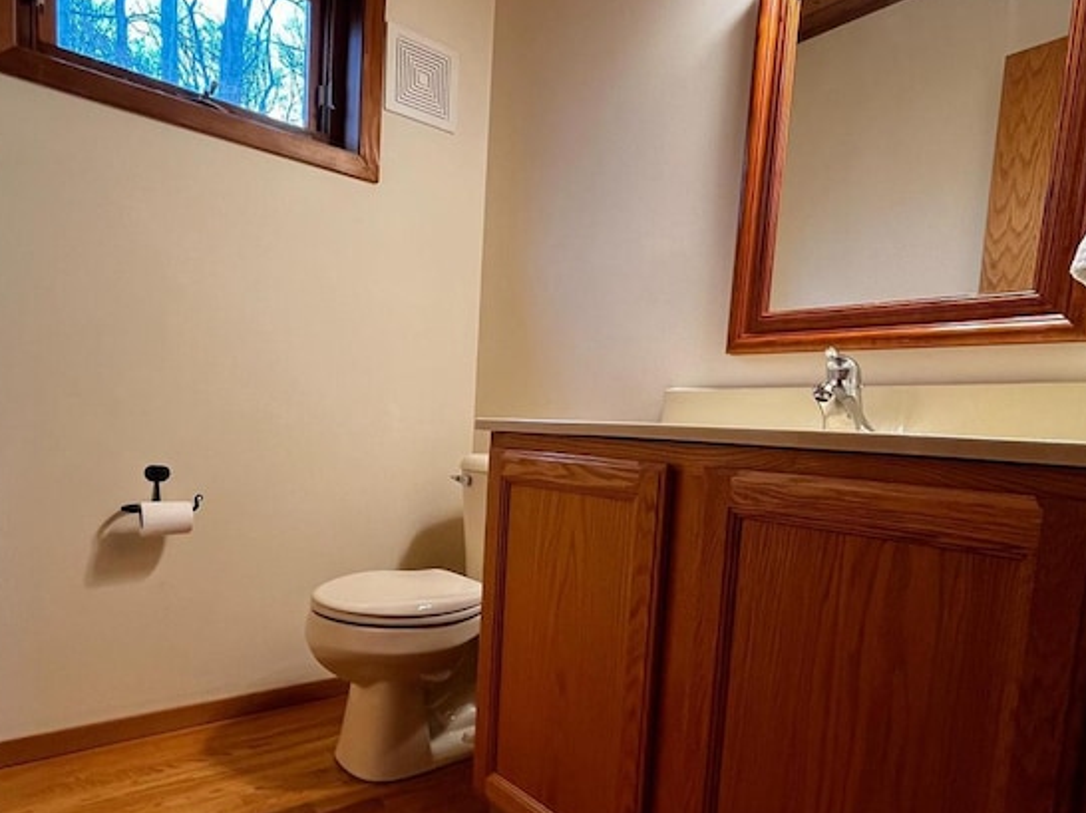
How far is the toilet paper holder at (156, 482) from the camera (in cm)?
162.9
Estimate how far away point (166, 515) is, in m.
1.581
